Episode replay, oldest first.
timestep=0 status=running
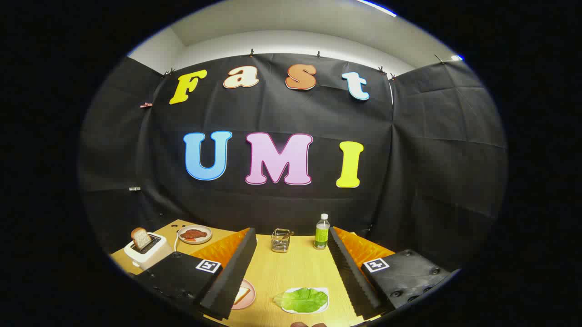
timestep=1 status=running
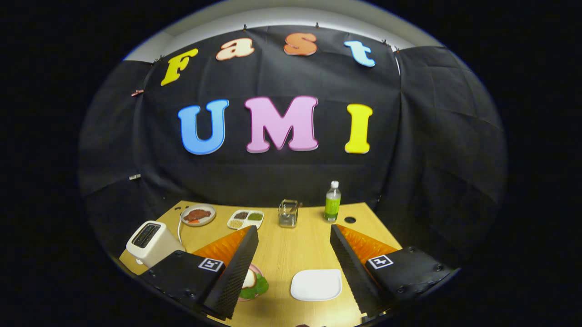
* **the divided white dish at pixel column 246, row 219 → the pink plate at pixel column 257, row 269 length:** 0.320m.
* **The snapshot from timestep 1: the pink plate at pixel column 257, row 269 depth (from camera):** 0.351m.
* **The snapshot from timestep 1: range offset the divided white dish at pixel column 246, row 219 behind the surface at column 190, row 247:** 0.237m.
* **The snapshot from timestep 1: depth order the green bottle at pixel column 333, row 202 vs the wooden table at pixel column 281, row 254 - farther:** The green bottle.
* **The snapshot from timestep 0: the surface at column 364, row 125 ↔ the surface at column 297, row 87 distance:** 0.519m.
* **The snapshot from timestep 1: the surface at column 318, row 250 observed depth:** 0.453m.
